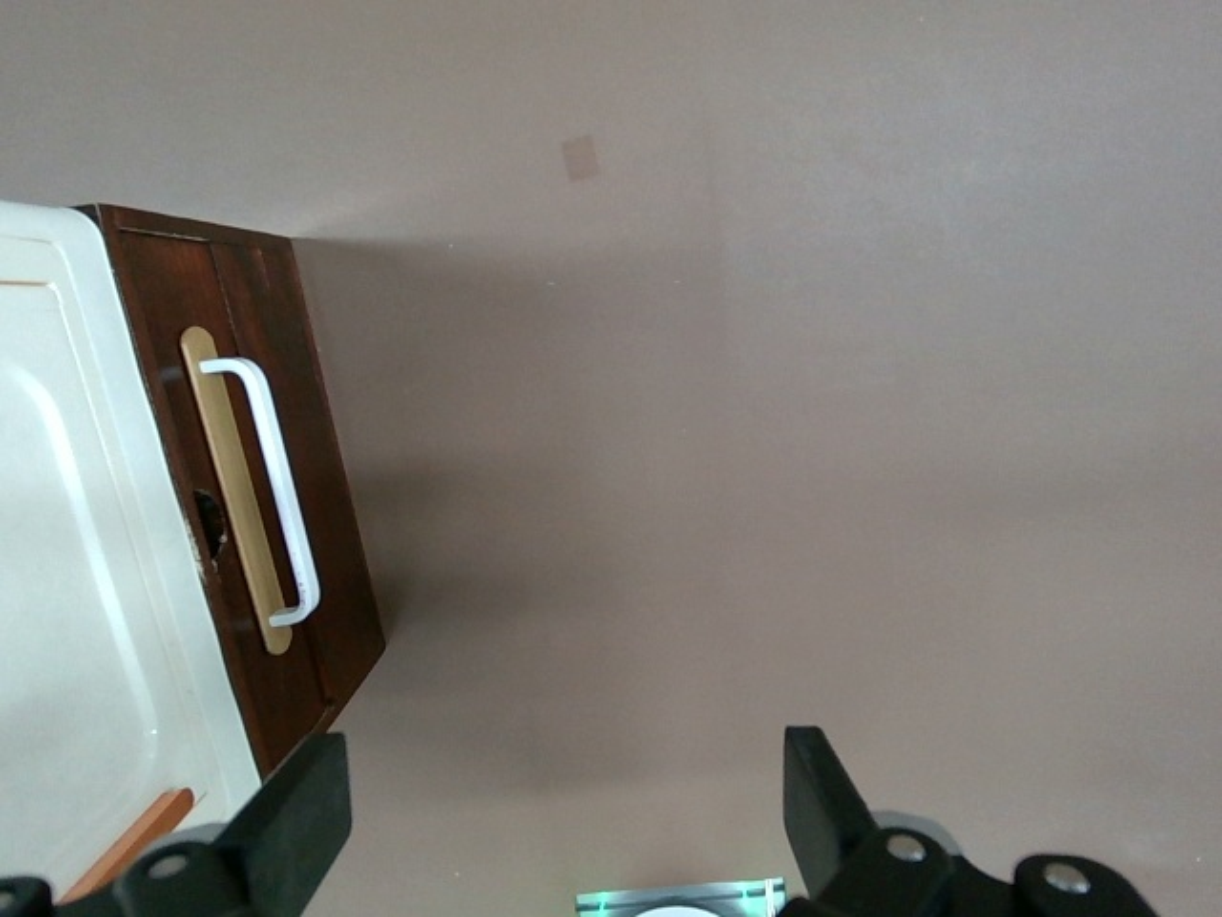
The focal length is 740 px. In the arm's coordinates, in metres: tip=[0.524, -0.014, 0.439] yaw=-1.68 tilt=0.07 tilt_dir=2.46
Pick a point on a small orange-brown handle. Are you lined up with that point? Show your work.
Small orange-brown handle: pixel (128, 841)
Where the gripper would land: (619, 409)
Gap right in the picture ≈ -0.215 m
Gap up in the picture ≈ -0.149 m
Picture right, in the arm's axes = (cos(yaw), sin(yaw)) = (cos(-1.68), sin(-1.68)) = (-0.109, -0.994)
Picture up, in the arm's axes = (-sin(yaw), cos(yaw)) = (0.994, -0.109)
Move = gap right × picture right + gap up × picture up = -0.215 × (-0.109, -0.994) + (-0.149) × (0.994, -0.109) = (-0.125, 0.230) m
New position = tip + move = (0.524, -0.014) + (-0.125, 0.230) = (0.399, 0.216) m
Distance to move = √((-0.125)² + 0.230²) = 0.262 m
Lined up (within 0.02 m)? 0.262 ≥ 0.02, so no
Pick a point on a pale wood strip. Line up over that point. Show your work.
Pale wood strip: pixel (233, 488)
Where the gripper would land: (619, 409)
Gap right in the picture ≈ -0.229 m
Gap up in the picture ≈ -0.022 m
Picture right, in the arm's axes = (cos(yaw), sin(yaw)) = (cos(-1.68), sin(-1.68)) = (-0.109, -0.994)
Picture up, in the arm's axes = (-sin(yaw), cos(yaw)) = (0.994, -0.109)
Move = gap right × picture right + gap up × picture up = -0.229 × (-0.109, -0.994) + (-0.022) × (0.994, -0.109) = (0.003, 0.230) m
New position = tip + move = (0.524, -0.014) + (0.003, 0.230) = (0.527, 0.216) m
Distance to move = √(0.003² + 0.230²) = 0.230 m
Already lined up (within 0.02 m)? 0.230 ≥ 0.02, so no
